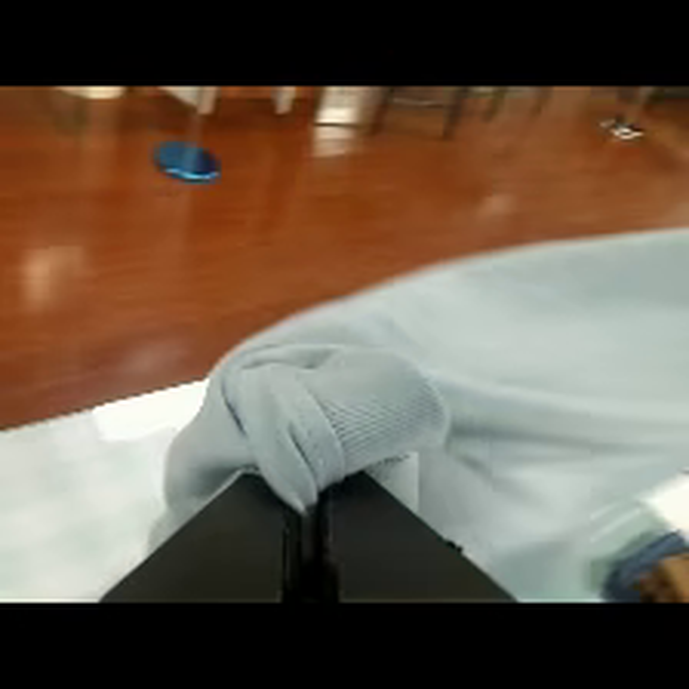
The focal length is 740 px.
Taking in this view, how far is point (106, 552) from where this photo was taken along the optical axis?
2.242 ft

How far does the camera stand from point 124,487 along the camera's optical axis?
28.87 inches

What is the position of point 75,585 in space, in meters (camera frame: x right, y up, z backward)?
(-0.217, -0.203, -0.654)

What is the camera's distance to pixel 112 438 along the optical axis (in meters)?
0.770

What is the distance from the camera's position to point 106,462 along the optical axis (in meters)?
0.747

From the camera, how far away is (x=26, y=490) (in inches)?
27.61

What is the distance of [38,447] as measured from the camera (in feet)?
2.421

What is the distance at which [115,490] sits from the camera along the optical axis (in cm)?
72.8

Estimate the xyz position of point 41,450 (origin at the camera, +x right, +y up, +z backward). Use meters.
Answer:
(-0.278, -0.094, -0.736)

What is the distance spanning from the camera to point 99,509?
0.710 m

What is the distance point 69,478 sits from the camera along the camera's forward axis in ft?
2.372
